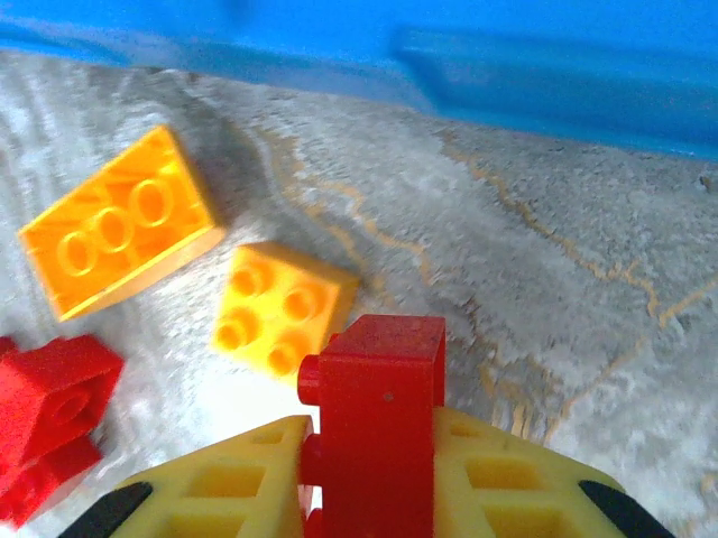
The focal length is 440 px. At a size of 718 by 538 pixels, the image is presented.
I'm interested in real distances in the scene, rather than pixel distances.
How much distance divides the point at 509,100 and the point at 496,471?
64mm

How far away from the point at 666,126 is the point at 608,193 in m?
0.04

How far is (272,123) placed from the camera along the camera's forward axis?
0.13 metres

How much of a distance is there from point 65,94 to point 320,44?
0.433 ft

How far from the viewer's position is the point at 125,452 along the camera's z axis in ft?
0.54

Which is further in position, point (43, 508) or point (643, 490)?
point (43, 508)

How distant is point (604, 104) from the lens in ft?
0.23

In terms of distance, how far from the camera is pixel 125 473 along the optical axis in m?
0.17

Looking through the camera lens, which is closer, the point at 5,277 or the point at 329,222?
the point at 329,222

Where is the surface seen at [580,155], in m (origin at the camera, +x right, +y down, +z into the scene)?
(0.055, -0.029, 0.110)

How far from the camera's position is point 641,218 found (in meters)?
0.11

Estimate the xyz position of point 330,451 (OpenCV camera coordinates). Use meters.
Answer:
(-0.005, 0.031, 0.075)

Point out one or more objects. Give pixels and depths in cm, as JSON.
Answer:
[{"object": "red brick", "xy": [381, 392], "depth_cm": 7.2}, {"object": "orange brick", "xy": [118, 219], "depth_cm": 12.8}, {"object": "small yellow brick", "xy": [281, 309], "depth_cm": 11.5}]

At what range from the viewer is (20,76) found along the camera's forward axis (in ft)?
0.52

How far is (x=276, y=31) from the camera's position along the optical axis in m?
0.07

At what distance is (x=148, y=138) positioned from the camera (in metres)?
0.12

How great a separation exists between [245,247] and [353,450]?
66 millimetres

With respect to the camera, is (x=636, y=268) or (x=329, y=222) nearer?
(x=636, y=268)
